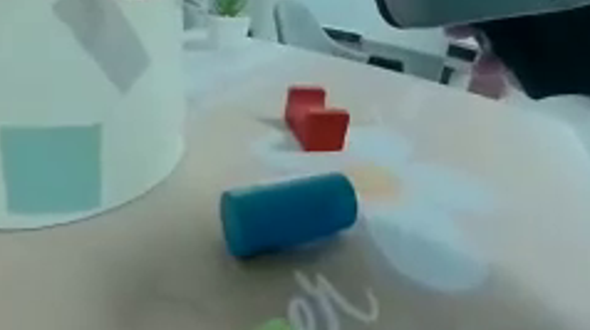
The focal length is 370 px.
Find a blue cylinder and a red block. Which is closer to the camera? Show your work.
Blue cylinder: at (286, 214), depth: about 16.7 cm
Red block: at (318, 125), depth: about 26.1 cm
Comparison: 16.7 < 26.1
Answer: blue cylinder
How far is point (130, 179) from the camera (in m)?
0.20
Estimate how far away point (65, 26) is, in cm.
13.8
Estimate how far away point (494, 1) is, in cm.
10.6
